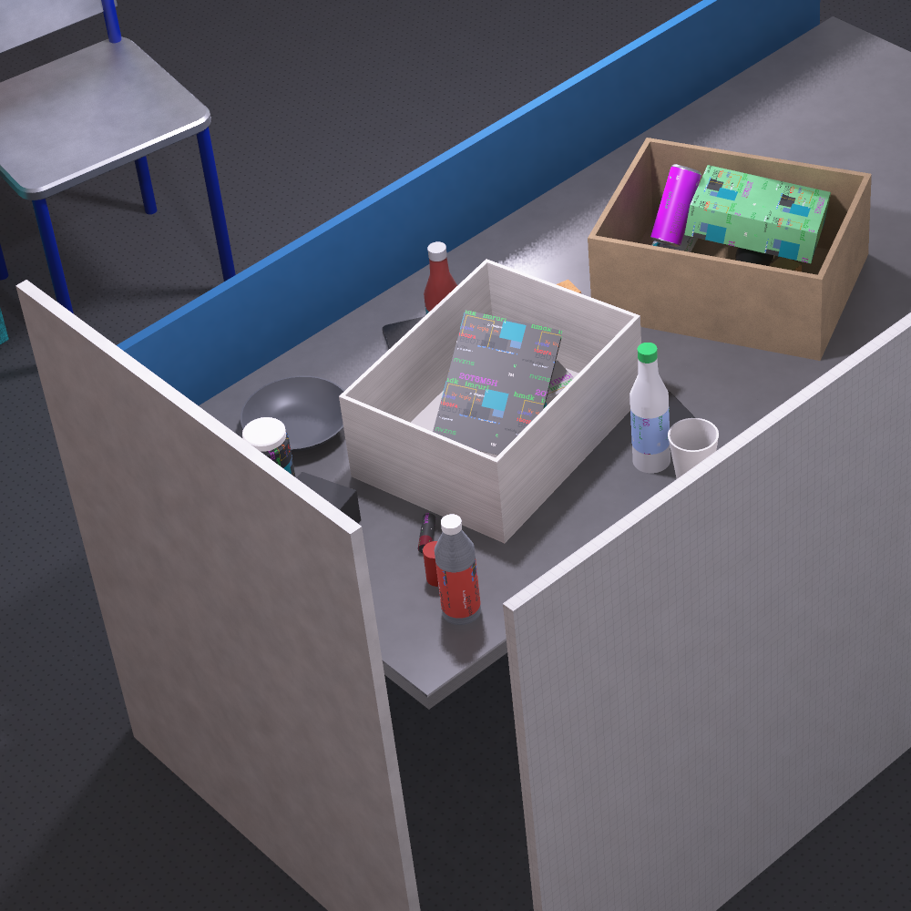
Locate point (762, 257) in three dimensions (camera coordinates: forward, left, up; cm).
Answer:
(401.8, -51.3, 33.2)

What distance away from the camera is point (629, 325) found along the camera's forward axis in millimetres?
3801

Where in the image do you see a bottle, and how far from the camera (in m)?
[649,414], 3.711 m

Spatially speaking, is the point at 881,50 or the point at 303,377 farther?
the point at 881,50

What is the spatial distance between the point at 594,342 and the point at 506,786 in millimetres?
810

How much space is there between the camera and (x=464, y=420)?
378.1 centimetres

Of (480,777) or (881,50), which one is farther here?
(881,50)

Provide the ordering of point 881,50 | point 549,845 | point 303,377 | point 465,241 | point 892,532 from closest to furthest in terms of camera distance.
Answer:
1. point 549,845
2. point 892,532
3. point 303,377
4. point 465,241
5. point 881,50

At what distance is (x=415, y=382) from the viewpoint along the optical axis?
3.898m

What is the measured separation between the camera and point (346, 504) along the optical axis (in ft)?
12.167

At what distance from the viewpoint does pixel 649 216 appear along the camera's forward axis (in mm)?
4261

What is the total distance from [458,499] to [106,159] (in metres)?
1.521

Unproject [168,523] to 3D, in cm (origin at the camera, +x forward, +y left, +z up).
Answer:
(364.5, 43.5, -10.3)

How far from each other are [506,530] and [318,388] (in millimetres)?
476

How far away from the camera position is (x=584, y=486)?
12.409 ft

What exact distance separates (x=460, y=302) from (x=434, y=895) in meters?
0.987

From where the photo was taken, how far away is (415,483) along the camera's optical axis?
3.749 m

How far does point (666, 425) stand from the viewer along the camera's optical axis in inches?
147.34
